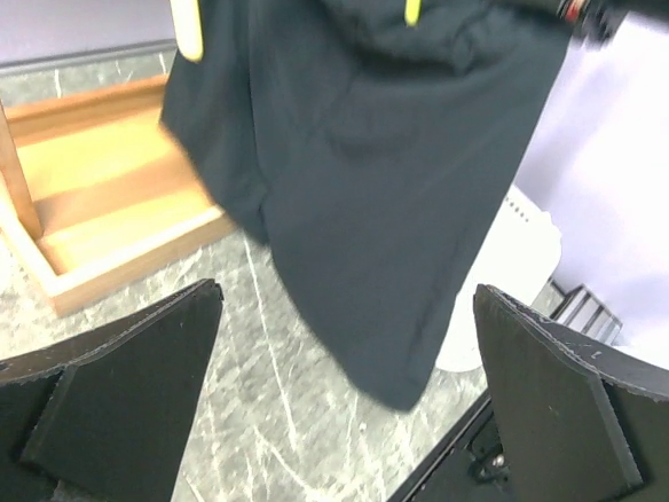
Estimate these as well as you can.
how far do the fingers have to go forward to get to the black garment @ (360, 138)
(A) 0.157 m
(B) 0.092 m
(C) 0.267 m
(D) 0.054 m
(C)
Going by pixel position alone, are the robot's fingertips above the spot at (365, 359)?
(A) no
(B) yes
(B)
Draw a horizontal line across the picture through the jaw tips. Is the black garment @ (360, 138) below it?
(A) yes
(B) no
(B)
